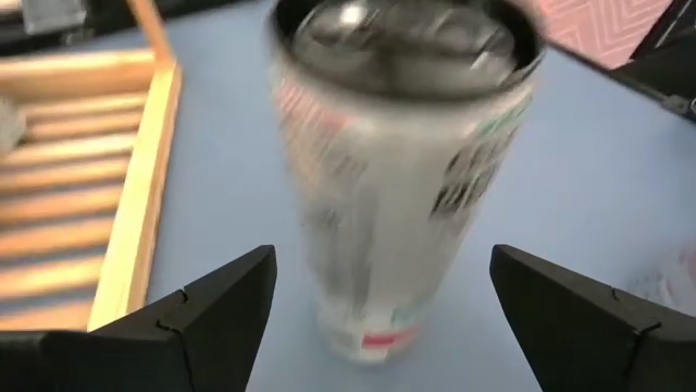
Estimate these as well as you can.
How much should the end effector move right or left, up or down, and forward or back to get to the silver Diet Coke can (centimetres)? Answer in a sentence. It needs 0.6 cm to the left, 4.0 cm up and 3.6 cm back.
